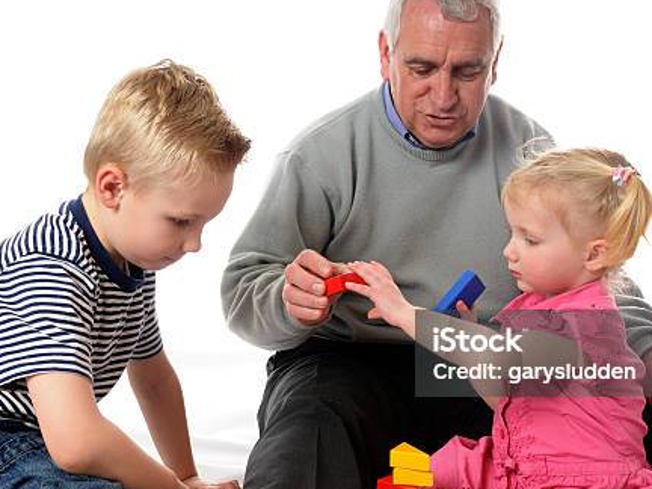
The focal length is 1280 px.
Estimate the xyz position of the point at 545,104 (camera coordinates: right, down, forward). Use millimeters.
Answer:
(527, -335, 3060)

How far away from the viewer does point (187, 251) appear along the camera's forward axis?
5.81ft

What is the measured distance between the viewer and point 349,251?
7.20 ft

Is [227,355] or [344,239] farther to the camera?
[227,355]

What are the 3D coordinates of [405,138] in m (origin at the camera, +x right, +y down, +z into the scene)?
(0.14, -0.18, 2.20)

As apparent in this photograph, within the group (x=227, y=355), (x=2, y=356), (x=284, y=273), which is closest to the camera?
(x=2, y=356)

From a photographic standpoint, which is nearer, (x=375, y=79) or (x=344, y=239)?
(x=344, y=239)

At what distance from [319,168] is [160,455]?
55cm

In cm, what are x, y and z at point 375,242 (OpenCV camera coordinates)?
(8, 0, 219)

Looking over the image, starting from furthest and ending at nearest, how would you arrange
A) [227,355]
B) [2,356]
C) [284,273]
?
[227,355] → [284,273] → [2,356]

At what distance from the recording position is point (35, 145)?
3.01 m

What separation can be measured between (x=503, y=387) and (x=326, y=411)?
277 mm

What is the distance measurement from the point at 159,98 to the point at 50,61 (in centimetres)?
138

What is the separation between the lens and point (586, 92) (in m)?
3.08

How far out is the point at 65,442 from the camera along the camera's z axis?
63.5 inches

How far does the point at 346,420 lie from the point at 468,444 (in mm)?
193

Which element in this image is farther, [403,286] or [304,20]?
[304,20]

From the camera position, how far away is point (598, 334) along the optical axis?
5.99 ft

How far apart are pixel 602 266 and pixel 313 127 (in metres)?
0.63

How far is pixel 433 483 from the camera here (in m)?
1.92

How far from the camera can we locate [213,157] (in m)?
1.70

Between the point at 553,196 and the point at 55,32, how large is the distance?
1577 millimetres

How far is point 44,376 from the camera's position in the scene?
63.7 inches
